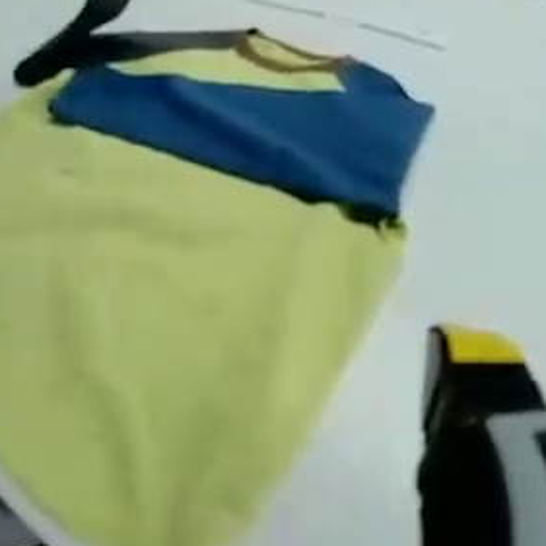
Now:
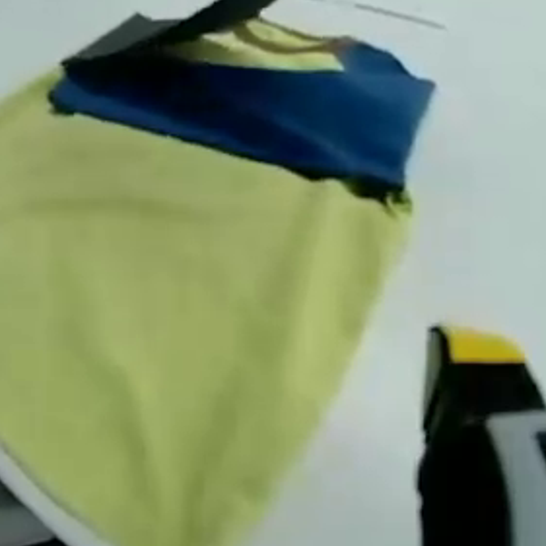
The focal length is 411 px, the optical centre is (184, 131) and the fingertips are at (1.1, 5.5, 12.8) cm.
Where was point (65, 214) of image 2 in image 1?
[59, 225]
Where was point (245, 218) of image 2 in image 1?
[239, 238]
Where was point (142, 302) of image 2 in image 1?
[134, 315]
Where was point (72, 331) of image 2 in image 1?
[63, 340]
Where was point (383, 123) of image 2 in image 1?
[380, 147]
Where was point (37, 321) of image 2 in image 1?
[29, 331]
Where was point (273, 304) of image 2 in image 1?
[264, 322]
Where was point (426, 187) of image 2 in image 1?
[422, 212]
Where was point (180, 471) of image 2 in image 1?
[166, 481]
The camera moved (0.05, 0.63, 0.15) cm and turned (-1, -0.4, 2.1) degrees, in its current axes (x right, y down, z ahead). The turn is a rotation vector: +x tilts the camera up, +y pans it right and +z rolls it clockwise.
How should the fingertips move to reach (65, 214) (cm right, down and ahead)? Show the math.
In image 1: (59, 225)
Lens distortion: small
Without the rotation = (59, 225) rotated by (1, 0.4, -2.1) degrees = (66, 222)
Disparity in y = 222 − 214 = 8 px, too small to triangulate
Estimated depth ≈ 25.0 cm
Right of the camera ≈ -7.6 cm
Down from the camera ≈ 5.3 cm
Offset = (right, down, depth) − fingertips = (-7.6, 5.3, 25.0) − (1.1, 5.5, 12.8) = (-8.7, -0.2, 12.2) cm
Between the fingers? no
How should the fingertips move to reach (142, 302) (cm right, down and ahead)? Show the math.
In image 1: (134, 315)
Lens distortion: too large to triangulate
Estimated depth ≈ 19.7 cm
Right of the camera ≈ -2.1 cm
Down from the camera ≈ 8.8 cm
Offset = (right, down, depth) − fingertips = (-2.1, 8.8, 19.7) − (1.1, 5.5, 12.8) = (-3.2, 3.3, 6.9) cm
Between the fingers? no
